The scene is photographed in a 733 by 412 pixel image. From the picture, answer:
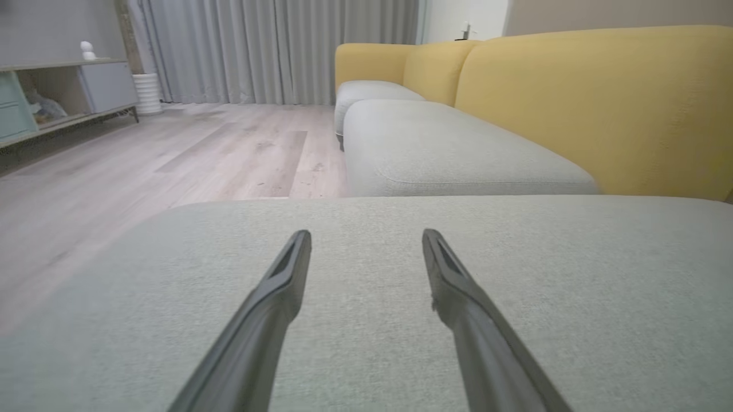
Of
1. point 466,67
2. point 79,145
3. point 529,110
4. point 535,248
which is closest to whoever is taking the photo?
point 535,248

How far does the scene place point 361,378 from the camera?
177mm

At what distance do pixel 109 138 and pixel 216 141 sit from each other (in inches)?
31.11

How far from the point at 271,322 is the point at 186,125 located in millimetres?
2768

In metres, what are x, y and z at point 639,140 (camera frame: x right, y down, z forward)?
(0.613, -0.176, 0.600)

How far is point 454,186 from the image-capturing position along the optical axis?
1.918 feet

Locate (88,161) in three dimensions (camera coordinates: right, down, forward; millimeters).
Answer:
(-1573, -326, 1512)

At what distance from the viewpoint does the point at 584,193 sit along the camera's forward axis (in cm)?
63.6

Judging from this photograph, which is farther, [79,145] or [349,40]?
[349,40]

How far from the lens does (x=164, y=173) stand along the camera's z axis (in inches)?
55.15

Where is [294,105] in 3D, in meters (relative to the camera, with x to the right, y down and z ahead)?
(-0.858, -1.343, 3.301)

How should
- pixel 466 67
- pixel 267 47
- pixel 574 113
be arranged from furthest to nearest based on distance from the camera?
pixel 267 47, pixel 466 67, pixel 574 113

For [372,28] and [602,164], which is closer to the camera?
[602,164]

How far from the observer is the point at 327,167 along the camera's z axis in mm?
1548

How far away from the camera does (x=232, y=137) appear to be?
2.035m

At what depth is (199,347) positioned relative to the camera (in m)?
0.193

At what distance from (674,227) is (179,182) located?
162.6 cm

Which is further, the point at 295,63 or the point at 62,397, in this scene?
the point at 295,63

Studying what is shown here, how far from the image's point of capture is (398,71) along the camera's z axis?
259.6 cm

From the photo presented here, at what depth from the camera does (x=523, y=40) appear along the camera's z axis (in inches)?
40.14

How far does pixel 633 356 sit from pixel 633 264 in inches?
5.05

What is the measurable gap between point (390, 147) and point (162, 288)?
23.23 inches

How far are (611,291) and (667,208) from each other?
0.326 m
